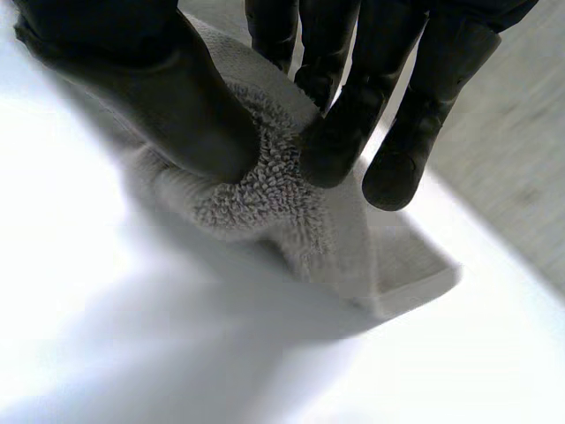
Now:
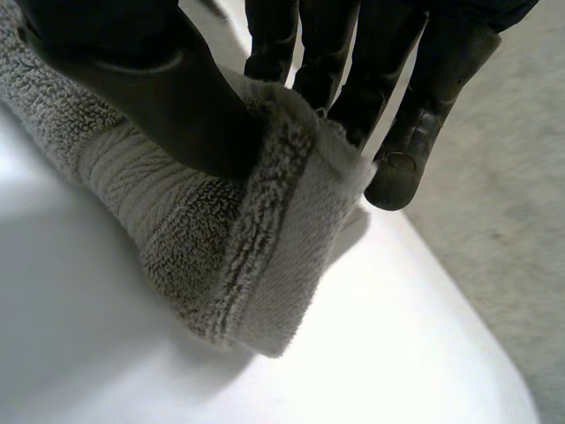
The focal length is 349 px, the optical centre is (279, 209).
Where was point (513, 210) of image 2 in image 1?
out of view
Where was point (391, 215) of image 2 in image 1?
[509, 271]
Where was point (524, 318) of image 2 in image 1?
out of view
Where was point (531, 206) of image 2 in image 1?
out of view
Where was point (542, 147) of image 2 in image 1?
out of view
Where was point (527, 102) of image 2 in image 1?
out of view
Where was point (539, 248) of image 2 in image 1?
out of view
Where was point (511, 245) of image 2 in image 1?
out of view
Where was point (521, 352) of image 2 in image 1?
out of view
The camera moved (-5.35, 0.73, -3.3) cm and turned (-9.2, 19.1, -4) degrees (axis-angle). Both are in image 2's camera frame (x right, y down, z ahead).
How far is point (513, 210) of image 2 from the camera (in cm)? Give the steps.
In image 1: out of view, so can't triangulate
Depth by eye ≈ 58.4 cm
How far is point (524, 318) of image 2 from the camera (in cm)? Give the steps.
In image 1: out of view, so can't triangulate
Depth by eye ≈ 60.0 cm
